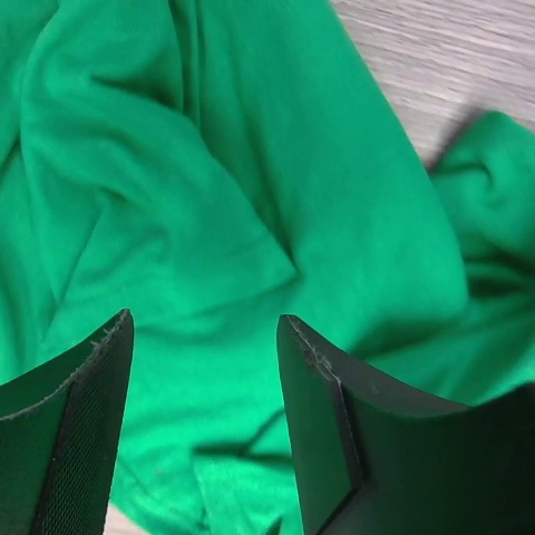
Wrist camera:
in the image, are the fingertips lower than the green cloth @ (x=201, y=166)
Yes.
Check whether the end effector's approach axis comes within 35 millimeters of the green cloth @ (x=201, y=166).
Yes
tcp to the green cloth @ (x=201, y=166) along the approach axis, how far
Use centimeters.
5.4 centimeters forward.
